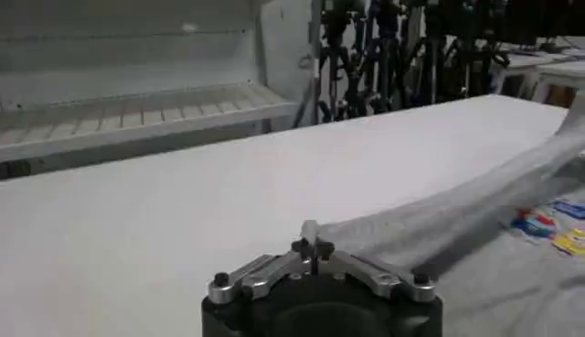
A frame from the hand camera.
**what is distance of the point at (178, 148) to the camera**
125.9cm

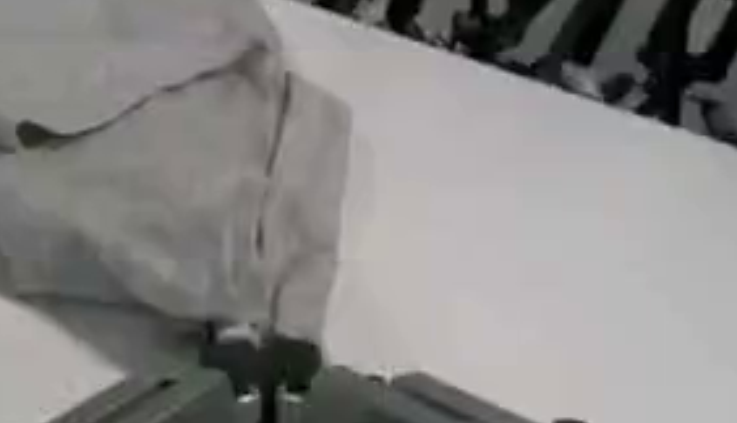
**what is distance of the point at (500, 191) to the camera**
43.9cm

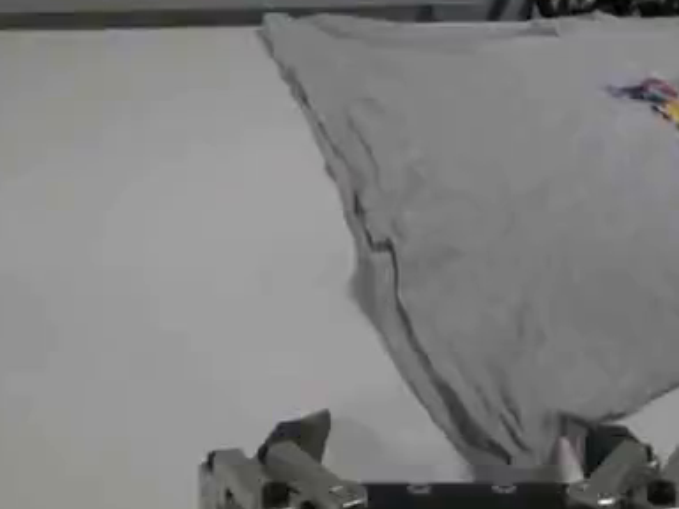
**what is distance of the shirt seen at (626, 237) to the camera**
30.7cm

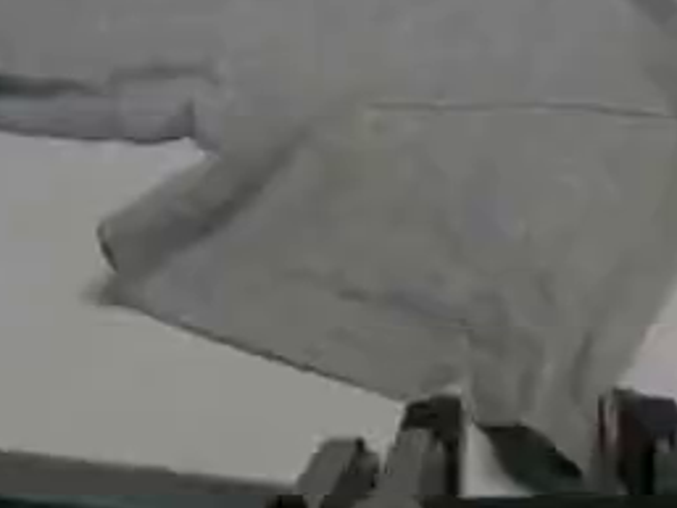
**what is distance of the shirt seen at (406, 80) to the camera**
34.1cm

